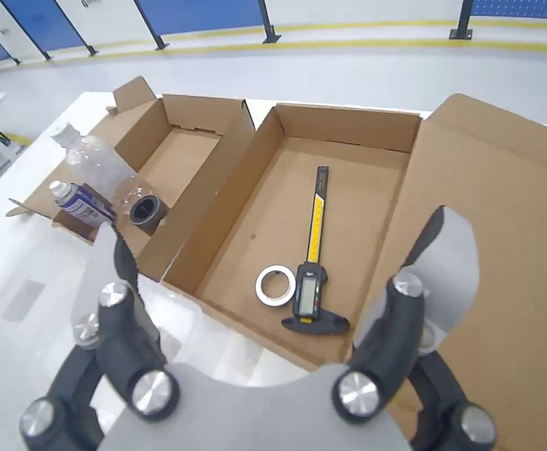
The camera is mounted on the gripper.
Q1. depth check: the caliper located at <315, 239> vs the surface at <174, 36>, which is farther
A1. The surface at <174, 36>

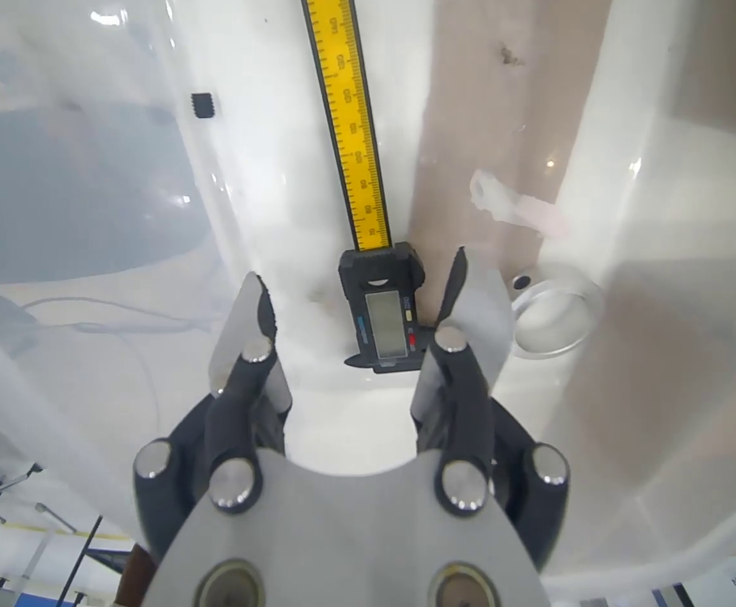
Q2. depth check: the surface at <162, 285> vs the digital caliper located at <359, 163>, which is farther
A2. The surface at <162, 285>

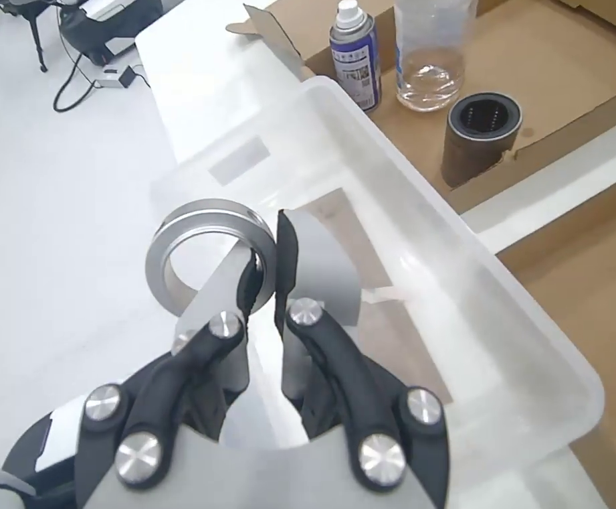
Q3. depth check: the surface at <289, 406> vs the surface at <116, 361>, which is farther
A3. The surface at <116, 361>

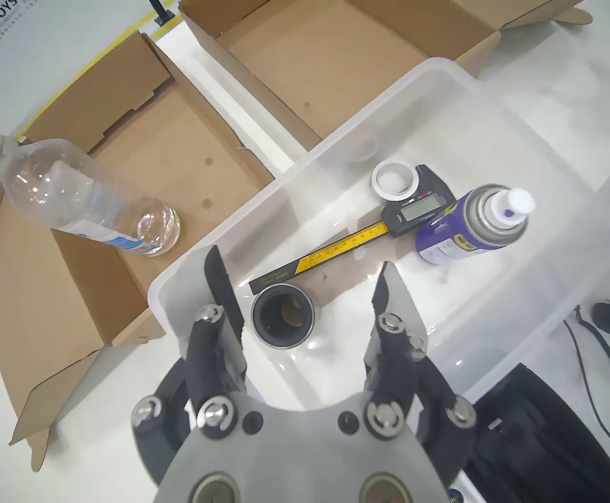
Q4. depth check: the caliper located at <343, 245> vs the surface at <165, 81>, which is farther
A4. The surface at <165, 81>

